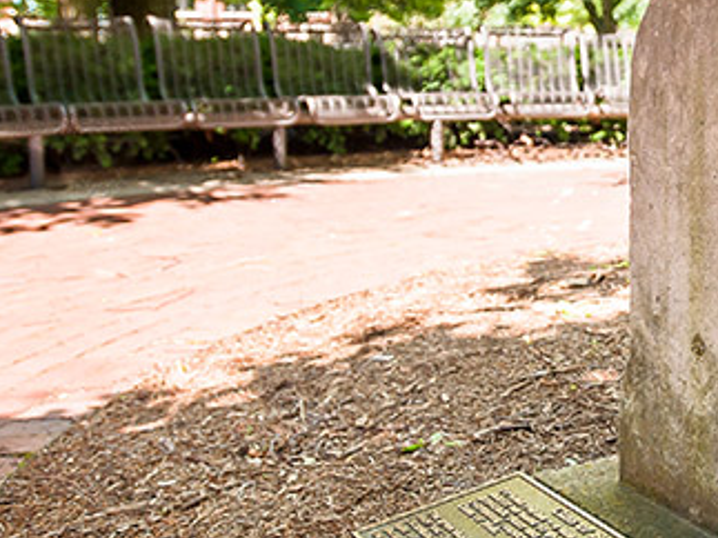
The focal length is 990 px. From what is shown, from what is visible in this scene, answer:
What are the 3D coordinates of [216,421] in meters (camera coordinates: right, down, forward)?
(-0.53, 0.58, 3.80)

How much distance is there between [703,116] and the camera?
7.16 ft

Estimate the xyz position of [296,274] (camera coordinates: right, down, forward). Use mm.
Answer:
(-380, 41, 6348)

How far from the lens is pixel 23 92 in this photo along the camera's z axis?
36.0ft

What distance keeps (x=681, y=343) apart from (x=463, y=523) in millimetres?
739

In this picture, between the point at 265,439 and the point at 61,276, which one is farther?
the point at 61,276

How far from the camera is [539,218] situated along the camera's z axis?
25.9ft

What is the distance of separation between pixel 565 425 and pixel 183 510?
1.29m

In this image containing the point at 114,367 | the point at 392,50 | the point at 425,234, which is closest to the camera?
the point at 114,367

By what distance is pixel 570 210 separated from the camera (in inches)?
324

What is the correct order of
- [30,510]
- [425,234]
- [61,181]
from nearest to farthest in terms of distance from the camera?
1. [30,510]
2. [425,234]
3. [61,181]

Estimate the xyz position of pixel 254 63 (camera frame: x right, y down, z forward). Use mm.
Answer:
(-1170, -2356, 11923)

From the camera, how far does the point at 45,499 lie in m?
3.27

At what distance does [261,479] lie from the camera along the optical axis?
3252 millimetres

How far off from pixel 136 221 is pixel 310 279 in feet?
9.17

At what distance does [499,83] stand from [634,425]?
1076 centimetres

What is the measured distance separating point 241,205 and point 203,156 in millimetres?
2998

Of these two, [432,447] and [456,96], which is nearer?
[432,447]

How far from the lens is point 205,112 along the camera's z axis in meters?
11.3

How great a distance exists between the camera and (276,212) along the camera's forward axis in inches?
347

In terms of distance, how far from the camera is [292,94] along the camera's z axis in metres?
12.1

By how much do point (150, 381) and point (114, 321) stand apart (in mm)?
1131

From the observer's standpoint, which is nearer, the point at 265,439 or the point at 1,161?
the point at 265,439
